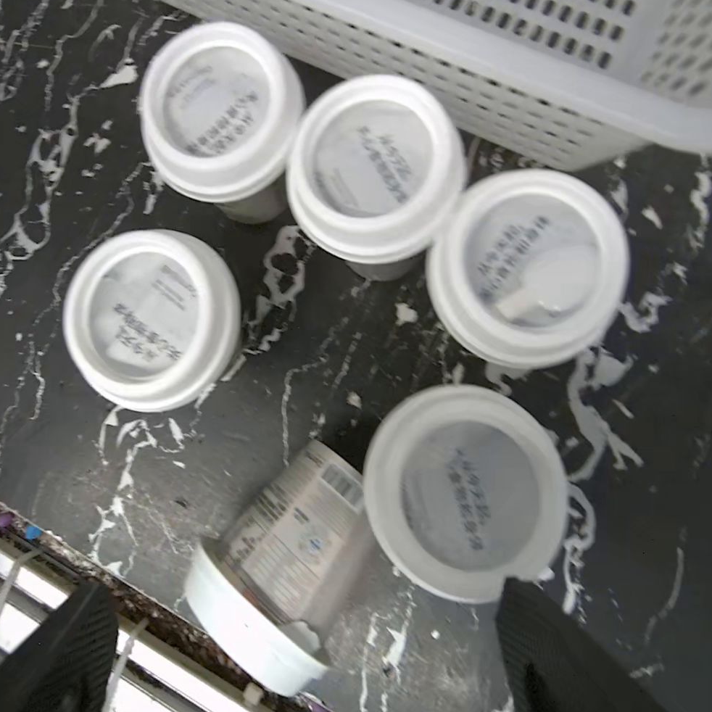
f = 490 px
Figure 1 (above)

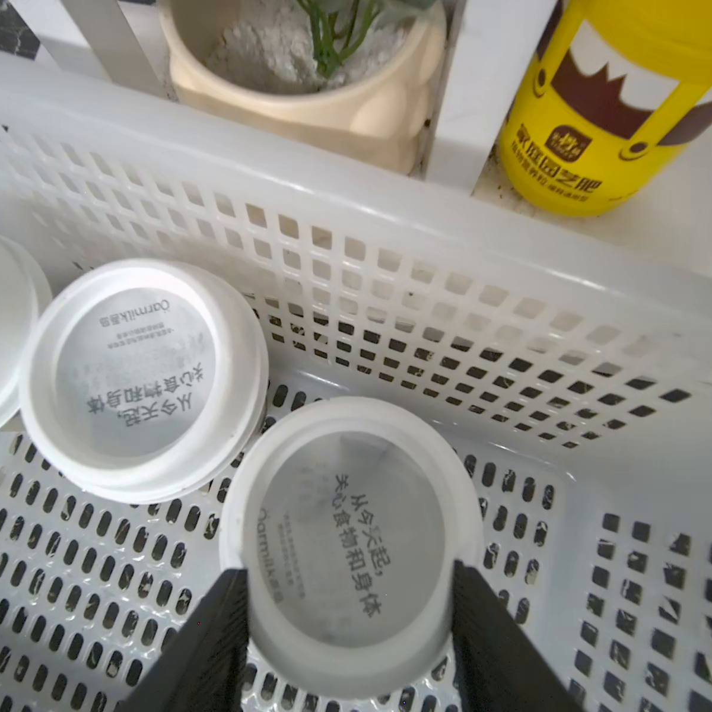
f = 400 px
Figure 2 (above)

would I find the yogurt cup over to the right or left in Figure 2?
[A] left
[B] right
A
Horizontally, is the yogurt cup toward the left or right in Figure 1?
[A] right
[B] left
B
